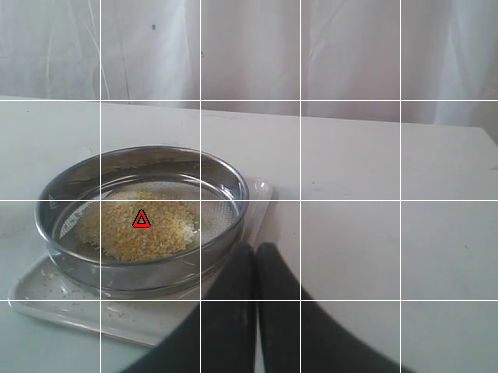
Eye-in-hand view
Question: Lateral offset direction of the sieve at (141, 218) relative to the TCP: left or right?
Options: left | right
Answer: left

